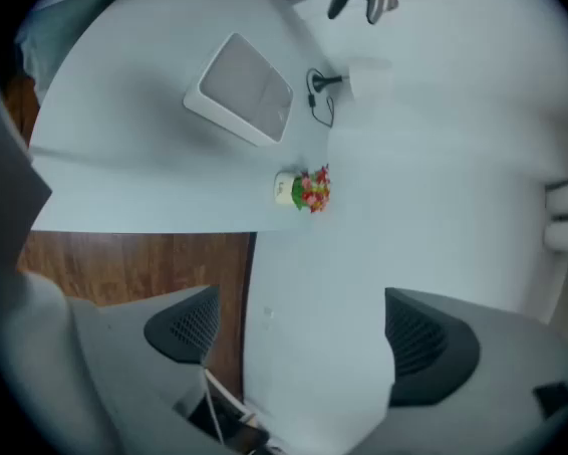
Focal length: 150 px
Input: How far off is the point at (374, 233) from the white tray at (243, 88)?
Output: 955 mm
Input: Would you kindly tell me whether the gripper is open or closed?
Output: It is open
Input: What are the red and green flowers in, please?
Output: A small whitish pot
Input: Please tell me whether the point at (223, 283) or the white tray at (243, 88) is farther from the camera.
Output: the point at (223, 283)
Input: How far from the camera would you say the point at (374, 233) is?
Output: 846 mm
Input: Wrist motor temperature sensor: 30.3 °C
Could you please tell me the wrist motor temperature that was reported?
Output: The reported wrist motor temperature is 30.3 °C.
Input: I'm wondering how far the point at (250, 255) is from the point at (314, 347).
Output: 1005 mm
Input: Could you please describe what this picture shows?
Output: A wrist or gripper camera looks sideways at a white table holding a white box-like container, a small lamp and a little pot of colourful flowers, with a white wall and a brown wooden floor also in view.
